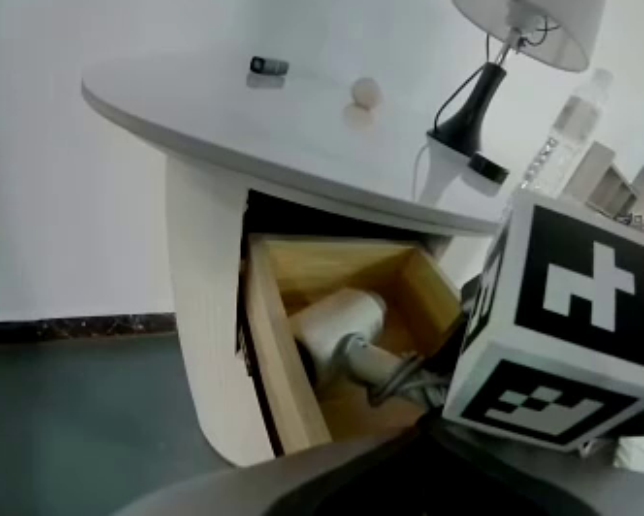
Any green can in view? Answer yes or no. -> No.
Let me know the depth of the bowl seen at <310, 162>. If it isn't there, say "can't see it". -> can't see it
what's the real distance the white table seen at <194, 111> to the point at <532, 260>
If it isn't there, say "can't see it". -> 18.5 centimeters.
